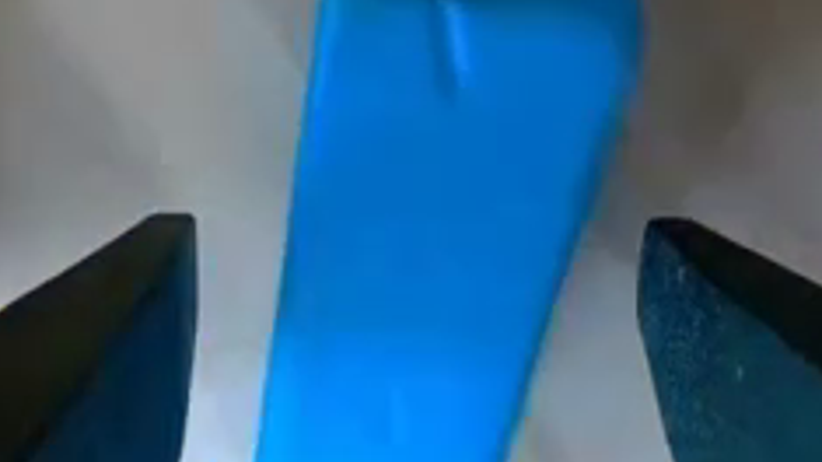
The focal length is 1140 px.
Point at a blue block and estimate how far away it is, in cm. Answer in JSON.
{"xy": [480, 1], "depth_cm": 8.1}
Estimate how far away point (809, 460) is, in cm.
7.7
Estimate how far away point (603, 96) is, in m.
0.083
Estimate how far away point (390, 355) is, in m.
0.097
